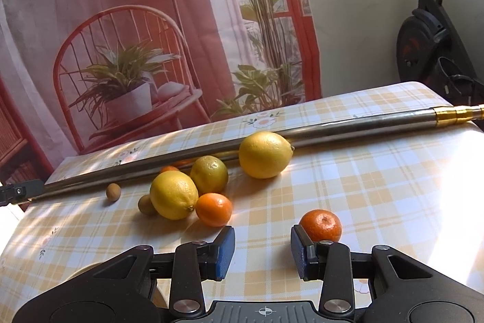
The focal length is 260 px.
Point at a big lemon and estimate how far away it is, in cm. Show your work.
Position in the image: (265, 153)
Endpoints: (238, 155), (292, 155)
Size in the image = 292 − 238 = 54 px
Real size ≈ 6.2 cm
Depth = focal length × real size ÷ size in the image = 260 × 6.2 ÷ 54 = 29.9 cm
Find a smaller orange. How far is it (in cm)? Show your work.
Position in the image: (214, 209)
Endpoints: (195, 210), (232, 210)
Size in the image = 232 − 195 = 37 px
Real size ≈ 4.0 cm
Depth = focal length × real size ÷ size in the image = 260 × 4.0 ÷ 37 = 28.1 cm
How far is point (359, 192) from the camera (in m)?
0.264
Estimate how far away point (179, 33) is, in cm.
64.0
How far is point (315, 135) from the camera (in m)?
0.328
